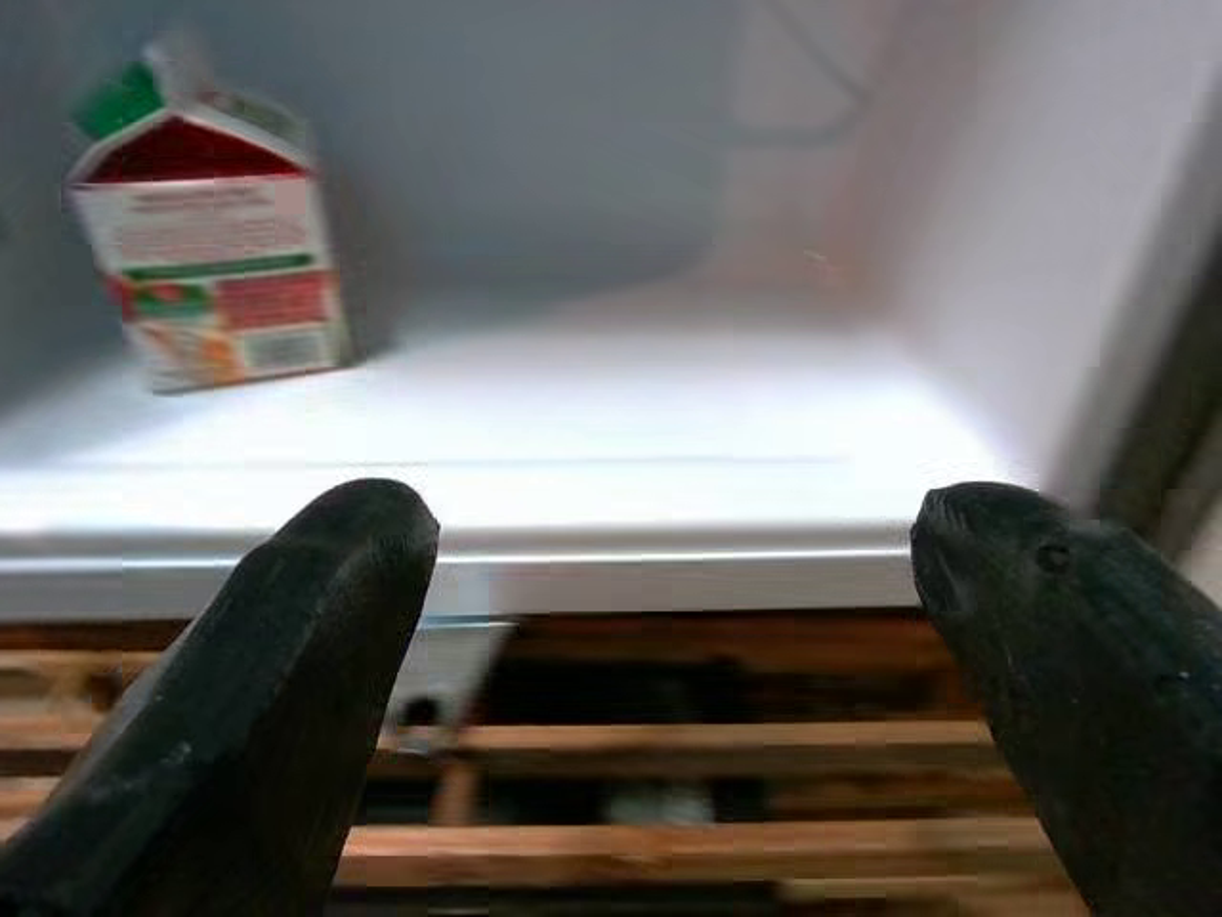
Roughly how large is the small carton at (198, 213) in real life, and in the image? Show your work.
Real size ≈ 10.5 cm
Opposite edges: (163, 53), (237, 383)
Size in the image = √((237 − 163)² + (383 − 53)²) = 338 px
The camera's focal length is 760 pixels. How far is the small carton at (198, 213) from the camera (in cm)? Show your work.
Depth = focal length × real size / size in the image = 760 × 10.5 / 338 = 23.6 cm
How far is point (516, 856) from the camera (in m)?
0.182
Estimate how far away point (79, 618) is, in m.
0.222
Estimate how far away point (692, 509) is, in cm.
22.3
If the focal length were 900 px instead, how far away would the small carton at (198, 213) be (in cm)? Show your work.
Depth = focal length × real size / size in the image = 900 × 10.5 / 338 = 28.0 cm
